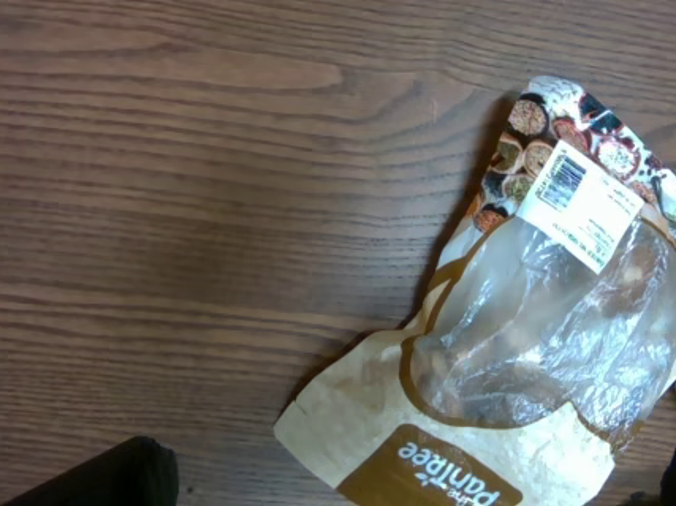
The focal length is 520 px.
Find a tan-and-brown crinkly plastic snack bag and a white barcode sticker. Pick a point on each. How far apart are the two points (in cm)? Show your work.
Tan-and-brown crinkly plastic snack bag: at (464, 424), depth ≈ 22.4 cm
White barcode sticker: at (580, 206), depth ≈ 22.1 cm
Offset across the image ≈ 10.7 cm
Depth offset = 22.4 - 22.1 = 0.3 cm
Distance = √(offset across the image² + depth offset²) = √(10.7² + 0.3²) = 10.7 cm
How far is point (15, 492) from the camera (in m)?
0.252
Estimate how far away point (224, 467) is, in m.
0.261
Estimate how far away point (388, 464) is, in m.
0.235
